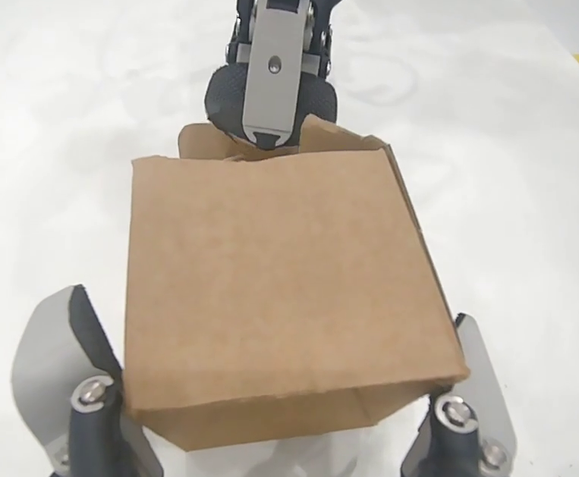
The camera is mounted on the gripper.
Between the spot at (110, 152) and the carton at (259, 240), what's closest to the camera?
The carton at (259, 240)
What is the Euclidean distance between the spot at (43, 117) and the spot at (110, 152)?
6.2 cm
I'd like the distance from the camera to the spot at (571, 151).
27.1 cm
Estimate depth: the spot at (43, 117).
24.9 cm
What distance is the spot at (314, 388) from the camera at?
7.4 cm
